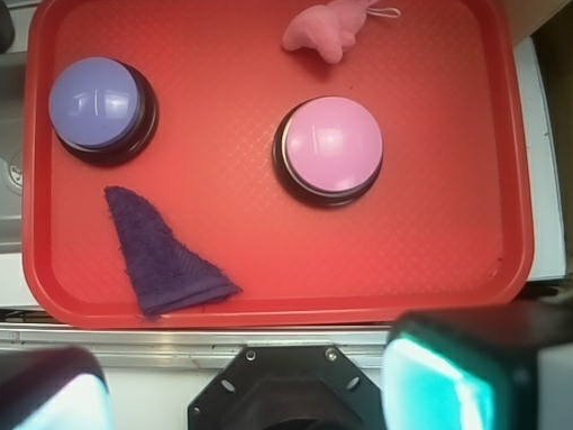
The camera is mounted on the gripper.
Find the distance between the spot at pixel (192, 322) and the spot at pixel (305, 284). Report lengths in cm.

9.1

Please report the distance between the lens and the spot at pixel (181, 37). Report lengths in cm.

30.4

Is the camera more than 39 cm away from the spot at pixel (424, 198)?

no

Between the spot at pixel (192, 322) and the spot at pixel (334, 75), which is further from where the shot was taken?

spot at pixel (334, 75)

